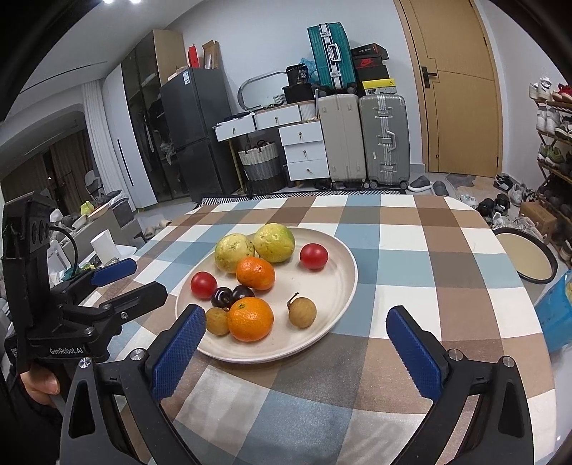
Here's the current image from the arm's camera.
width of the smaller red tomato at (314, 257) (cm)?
3.2
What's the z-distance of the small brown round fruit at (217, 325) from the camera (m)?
0.180
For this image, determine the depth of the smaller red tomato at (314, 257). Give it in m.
0.237
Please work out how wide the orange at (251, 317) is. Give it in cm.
3.9
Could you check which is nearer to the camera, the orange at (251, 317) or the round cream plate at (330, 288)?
orange
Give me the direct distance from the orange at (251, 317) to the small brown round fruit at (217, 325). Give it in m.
0.038
